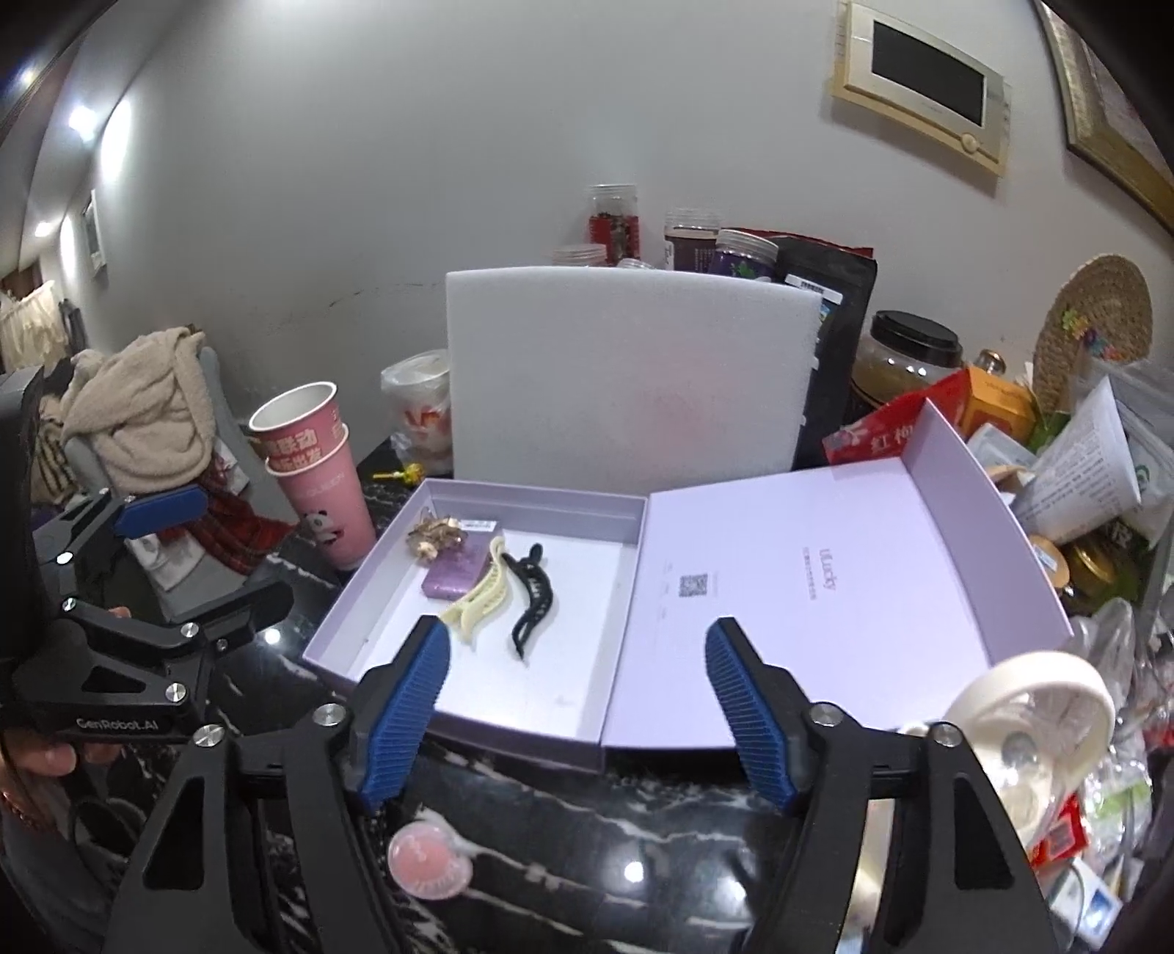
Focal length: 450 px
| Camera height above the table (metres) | 0.300 |
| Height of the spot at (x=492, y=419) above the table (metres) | 0.092 |
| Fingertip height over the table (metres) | 0.191 |
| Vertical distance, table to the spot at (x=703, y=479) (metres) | 0.074 |
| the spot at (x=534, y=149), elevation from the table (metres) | 0.371 |
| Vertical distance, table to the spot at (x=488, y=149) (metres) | 0.382 |
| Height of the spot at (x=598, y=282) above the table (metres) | 0.228 |
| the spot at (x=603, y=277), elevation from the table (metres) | 0.232 |
